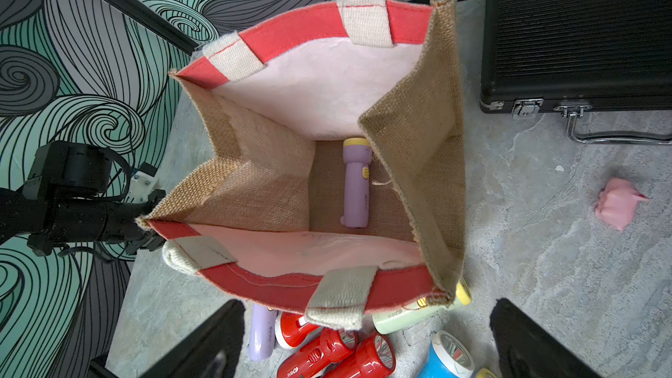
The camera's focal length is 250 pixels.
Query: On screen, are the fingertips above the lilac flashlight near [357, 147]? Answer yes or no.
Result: No
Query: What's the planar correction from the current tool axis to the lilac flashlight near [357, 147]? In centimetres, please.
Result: 0.8 left and 4.9 down
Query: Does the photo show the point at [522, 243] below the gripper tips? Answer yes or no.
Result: No
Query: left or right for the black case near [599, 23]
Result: right
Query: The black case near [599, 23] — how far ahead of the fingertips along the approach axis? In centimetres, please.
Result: 24.7
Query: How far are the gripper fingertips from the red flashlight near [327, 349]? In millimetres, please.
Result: 287
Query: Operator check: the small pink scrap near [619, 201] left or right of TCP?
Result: right
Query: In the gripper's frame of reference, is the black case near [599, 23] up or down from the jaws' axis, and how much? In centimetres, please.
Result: 10.2 up
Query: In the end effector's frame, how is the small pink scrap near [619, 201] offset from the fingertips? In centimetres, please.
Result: 26.4 right, 5.2 down and 15.7 forward
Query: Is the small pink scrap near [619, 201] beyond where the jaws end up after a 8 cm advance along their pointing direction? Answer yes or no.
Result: Yes
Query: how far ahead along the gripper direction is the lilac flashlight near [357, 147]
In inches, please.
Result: 11.4
